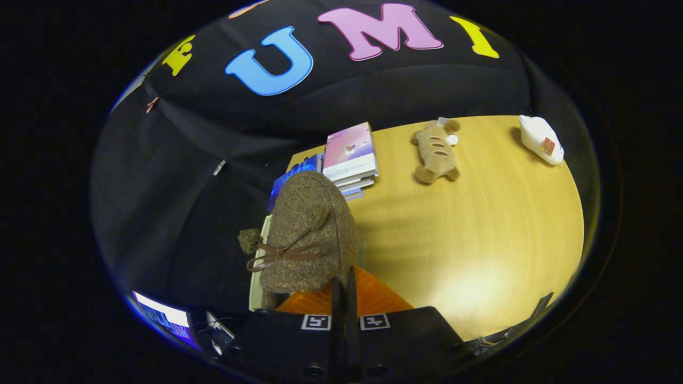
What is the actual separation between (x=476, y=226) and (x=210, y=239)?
1122 millimetres

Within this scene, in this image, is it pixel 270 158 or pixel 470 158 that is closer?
pixel 470 158

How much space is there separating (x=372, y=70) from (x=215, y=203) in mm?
1044

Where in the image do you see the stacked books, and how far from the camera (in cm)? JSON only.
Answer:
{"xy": [349, 154], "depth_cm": 49.3}

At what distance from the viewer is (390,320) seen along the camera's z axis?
0.061 metres

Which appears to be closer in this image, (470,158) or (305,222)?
(305,222)

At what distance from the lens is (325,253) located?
121 mm

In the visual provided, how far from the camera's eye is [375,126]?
68.3cm

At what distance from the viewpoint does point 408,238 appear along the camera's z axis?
38.7 centimetres

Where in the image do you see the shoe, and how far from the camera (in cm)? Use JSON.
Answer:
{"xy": [309, 234], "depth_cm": 12.9}

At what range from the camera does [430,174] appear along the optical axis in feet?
1.297

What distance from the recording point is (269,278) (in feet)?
0.357

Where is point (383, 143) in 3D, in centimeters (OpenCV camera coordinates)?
(14.0, -23.6, 60.5)

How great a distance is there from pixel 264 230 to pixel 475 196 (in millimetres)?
525

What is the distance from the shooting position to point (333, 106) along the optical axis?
1.995ft

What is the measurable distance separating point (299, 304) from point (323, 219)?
0.076 metres

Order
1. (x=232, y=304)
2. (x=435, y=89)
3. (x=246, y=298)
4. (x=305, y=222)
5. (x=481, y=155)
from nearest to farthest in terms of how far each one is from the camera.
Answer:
(x=305, y=222) → (x=481, y=155) → (x=435, y=89) → (x=232, y=304) → (x=246, y=298)

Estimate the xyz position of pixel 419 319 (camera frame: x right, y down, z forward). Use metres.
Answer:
(0.035, 0.065, 0.057)

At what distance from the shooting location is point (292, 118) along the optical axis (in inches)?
26.51

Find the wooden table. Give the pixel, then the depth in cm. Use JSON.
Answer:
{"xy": [480, 229], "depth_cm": 30.6}
